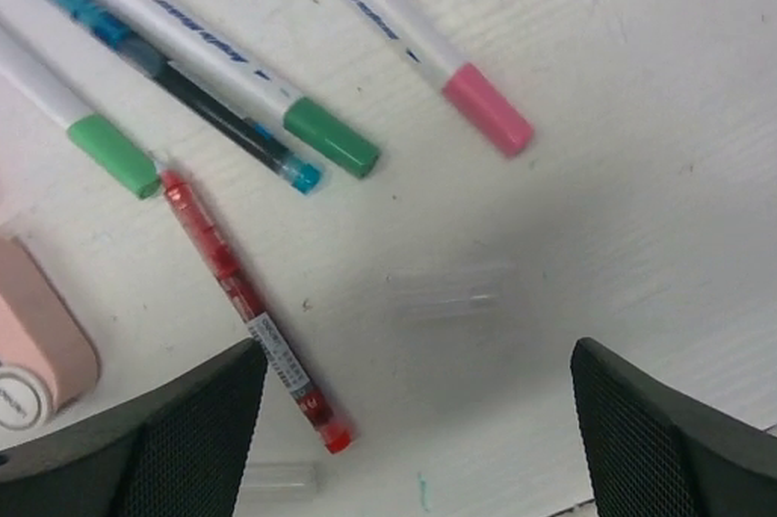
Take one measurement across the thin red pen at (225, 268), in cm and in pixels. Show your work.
True span: about 11.8 cm
Edges: (157, 165), (344, 448)
Apparent span = sqrt((344 - 157)^2 + (448 - 165)^2) = 339 px
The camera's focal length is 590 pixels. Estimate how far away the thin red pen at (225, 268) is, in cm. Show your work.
Depth = focal length * true span / apparent span = 590 * 11.8 / 339 = 20.5 cm
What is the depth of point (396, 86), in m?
0.189
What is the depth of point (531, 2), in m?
0.179
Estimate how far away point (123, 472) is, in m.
0.086
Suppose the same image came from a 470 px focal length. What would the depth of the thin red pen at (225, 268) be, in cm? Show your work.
Depth = focal length * true span / apparent span = 470 * 11.8 / 339 = 16.4 cm
